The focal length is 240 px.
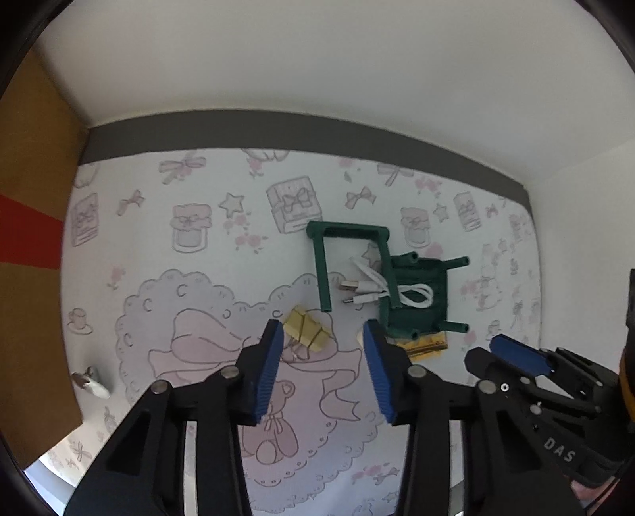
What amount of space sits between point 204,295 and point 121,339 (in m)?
0.082

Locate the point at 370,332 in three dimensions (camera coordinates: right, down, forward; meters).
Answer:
(0.023, 0.032, 0.109)

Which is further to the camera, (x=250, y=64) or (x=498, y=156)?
(x=498, y=156)

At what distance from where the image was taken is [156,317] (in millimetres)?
141

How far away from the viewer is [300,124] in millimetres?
186

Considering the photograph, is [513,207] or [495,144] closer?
[495,144]

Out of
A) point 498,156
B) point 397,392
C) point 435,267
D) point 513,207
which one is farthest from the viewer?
point 513,207

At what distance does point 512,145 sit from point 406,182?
160mm

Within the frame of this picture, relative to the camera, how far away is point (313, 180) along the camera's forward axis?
18.2cm

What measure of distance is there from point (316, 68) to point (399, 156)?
4.42 inches

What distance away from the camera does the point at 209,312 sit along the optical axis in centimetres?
15.2

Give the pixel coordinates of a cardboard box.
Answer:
(31, 246)

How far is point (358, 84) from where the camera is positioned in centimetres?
15.4

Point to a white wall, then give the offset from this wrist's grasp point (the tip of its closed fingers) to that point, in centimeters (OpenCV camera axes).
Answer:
[317,59], offset (-0.3, -17.7, -0.3)

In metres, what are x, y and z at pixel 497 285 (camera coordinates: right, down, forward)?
(0.200, 0.027, 0.225)

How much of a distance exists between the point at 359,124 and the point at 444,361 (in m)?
0.236

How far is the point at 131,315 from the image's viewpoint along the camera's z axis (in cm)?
13.6

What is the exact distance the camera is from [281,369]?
0.160 meters

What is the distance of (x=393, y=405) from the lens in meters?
0.067
